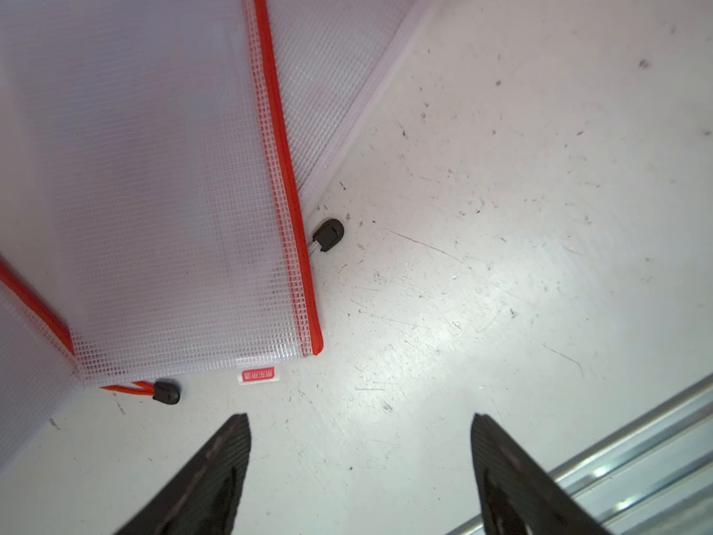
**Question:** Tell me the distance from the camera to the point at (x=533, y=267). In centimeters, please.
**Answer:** 19.3 cm

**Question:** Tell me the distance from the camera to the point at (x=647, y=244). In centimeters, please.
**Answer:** 18.7 cm

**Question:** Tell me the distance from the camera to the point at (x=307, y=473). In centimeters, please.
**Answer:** 22.3 cm

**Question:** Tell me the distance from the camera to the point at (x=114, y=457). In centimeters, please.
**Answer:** 22.9 cm

